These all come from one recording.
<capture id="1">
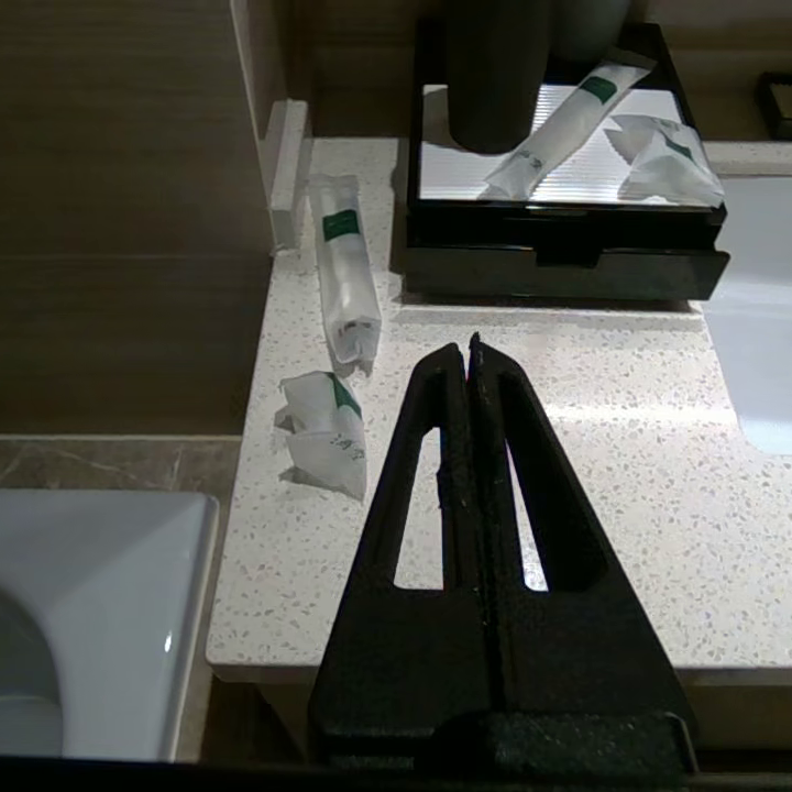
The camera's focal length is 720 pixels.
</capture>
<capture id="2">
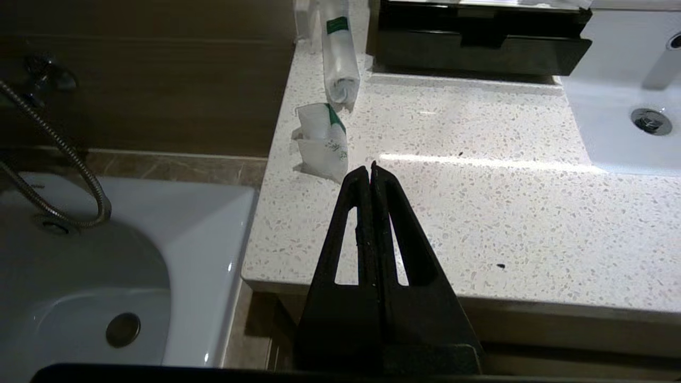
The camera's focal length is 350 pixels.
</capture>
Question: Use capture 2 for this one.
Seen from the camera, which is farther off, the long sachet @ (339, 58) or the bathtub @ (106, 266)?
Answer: the bathtub

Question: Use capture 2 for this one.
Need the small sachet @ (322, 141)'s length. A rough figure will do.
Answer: approximately 7 cm

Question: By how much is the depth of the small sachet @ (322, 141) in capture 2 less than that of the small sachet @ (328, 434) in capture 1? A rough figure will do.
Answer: 10 cm

